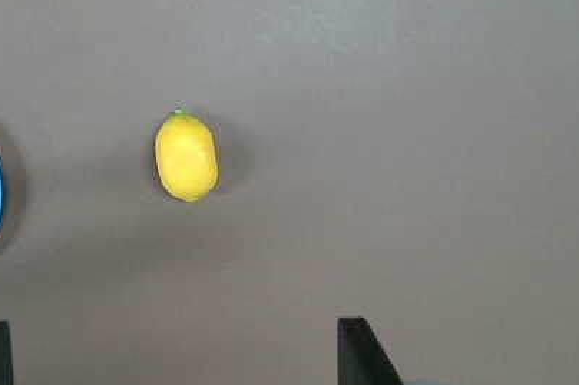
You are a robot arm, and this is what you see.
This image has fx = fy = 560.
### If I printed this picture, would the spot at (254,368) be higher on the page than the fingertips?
no

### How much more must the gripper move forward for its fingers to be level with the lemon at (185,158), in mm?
362 mm

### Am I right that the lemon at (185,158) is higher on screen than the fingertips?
yes

